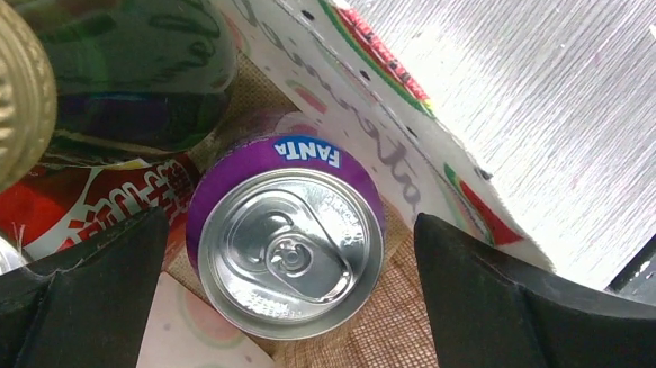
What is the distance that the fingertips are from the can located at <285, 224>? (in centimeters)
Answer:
The gap from the gripper tips to the can located at <285, 224> is around 2.6 cm.
